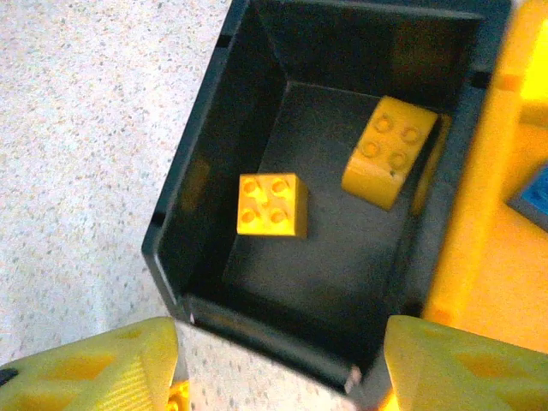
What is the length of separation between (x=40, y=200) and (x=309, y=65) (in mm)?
244

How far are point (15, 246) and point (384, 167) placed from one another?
0.298 m

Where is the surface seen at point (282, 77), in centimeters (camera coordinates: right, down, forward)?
(0.5, -8.6, 22.0)

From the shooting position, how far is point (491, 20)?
0.127 meters

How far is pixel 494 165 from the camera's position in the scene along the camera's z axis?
0.118 m

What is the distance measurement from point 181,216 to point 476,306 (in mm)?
160

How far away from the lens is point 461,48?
14.5 cm

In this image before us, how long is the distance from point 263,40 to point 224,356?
0.191m

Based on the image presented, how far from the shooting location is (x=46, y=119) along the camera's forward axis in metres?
0.292

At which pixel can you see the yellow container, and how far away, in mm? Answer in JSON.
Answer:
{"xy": [480, 214], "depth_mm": 117}

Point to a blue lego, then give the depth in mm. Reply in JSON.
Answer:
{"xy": [534, 198], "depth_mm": 163}

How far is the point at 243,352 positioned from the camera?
8.34 inches

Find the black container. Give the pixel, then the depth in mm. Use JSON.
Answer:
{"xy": [184, 223], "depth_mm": 165}

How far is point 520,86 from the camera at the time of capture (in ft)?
0.394

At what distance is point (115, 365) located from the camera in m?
0.065

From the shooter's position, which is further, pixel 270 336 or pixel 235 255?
pixel 235 255

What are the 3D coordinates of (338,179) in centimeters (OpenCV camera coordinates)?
(4.0, -1.9, 21.1)

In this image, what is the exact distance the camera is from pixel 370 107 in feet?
0.696

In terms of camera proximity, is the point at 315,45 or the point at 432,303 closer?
the point at 432,303

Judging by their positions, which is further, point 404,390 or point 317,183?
point 317,183
